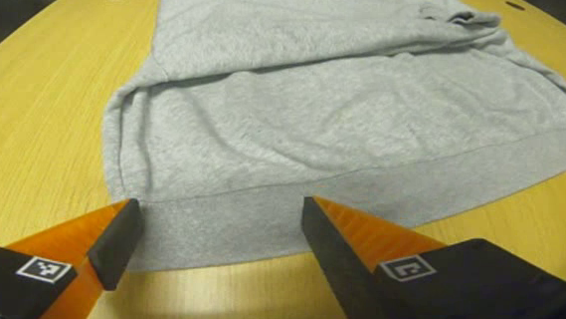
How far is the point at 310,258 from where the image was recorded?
162 mm

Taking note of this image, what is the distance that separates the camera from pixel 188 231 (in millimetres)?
161

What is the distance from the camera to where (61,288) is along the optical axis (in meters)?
0.07

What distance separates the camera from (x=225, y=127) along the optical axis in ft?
0.70

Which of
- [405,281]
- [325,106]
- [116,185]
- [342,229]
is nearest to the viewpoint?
[405,281]

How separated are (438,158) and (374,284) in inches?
5.80

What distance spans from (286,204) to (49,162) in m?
0.17

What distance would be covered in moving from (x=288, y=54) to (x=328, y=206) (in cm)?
17.2

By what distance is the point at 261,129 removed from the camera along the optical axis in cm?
21.4

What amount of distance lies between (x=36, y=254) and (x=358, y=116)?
0.705 ft

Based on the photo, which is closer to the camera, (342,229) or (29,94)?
(342,229)

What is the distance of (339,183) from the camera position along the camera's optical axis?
191 mm

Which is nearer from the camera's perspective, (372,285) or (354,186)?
(372,285)

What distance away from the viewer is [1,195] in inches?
6.13

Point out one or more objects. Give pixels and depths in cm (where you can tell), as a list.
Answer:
- sweatshirt [324, 113]: 23.0 cm
- hem band [225, 229]

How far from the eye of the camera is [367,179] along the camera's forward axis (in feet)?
0.64

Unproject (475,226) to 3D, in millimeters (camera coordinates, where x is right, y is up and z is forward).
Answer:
(125, -56, 175)

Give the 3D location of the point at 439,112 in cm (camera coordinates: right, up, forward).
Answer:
(12.8, 3.6, 23.5)
